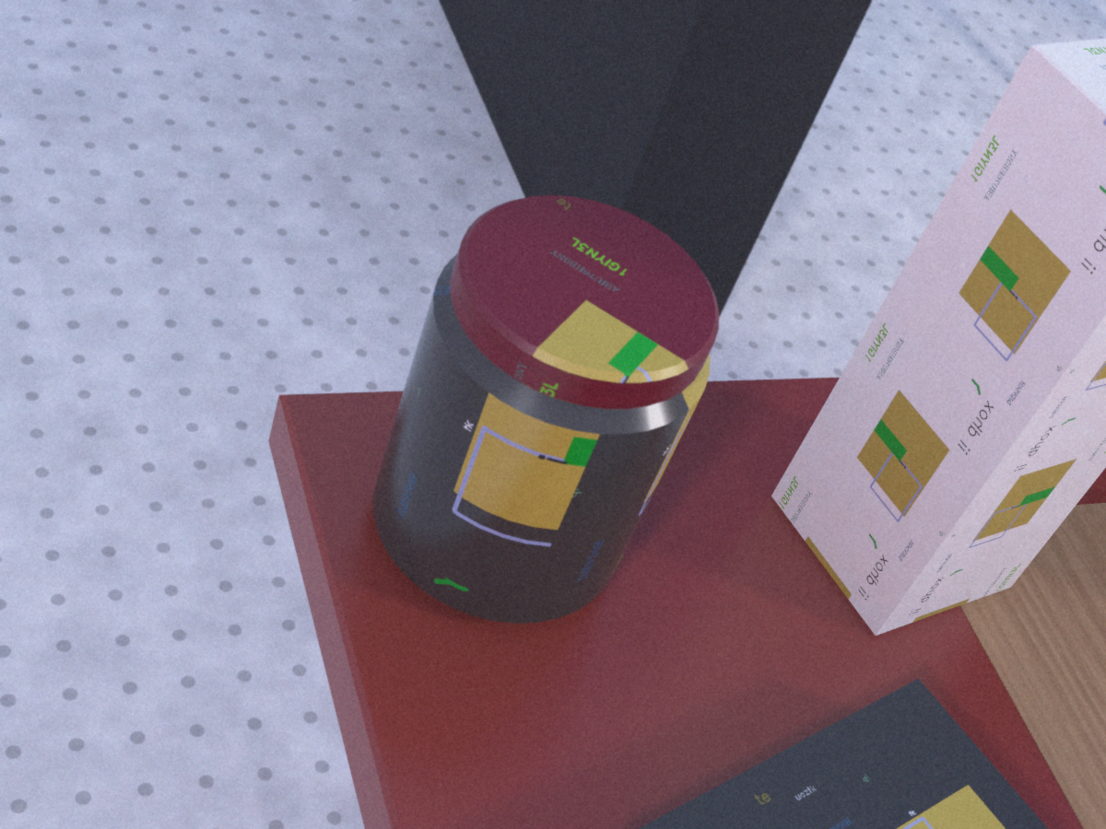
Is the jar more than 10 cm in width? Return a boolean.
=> False
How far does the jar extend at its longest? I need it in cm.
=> 14.0
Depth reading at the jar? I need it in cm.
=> 44.9
